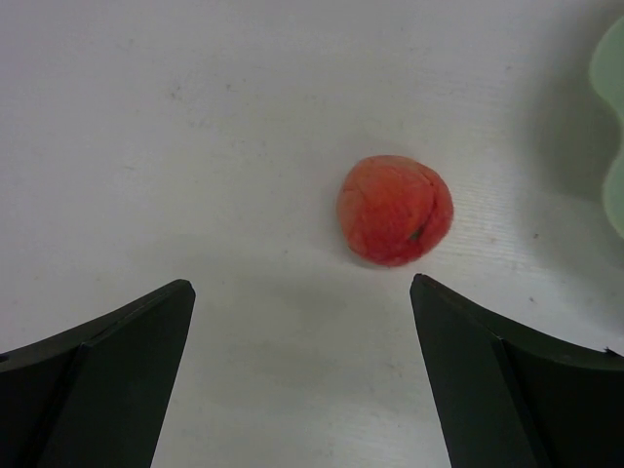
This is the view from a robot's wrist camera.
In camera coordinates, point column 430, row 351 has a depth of 125 mm.
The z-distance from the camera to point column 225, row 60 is 286 mm.
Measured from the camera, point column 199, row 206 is 283 mm away.
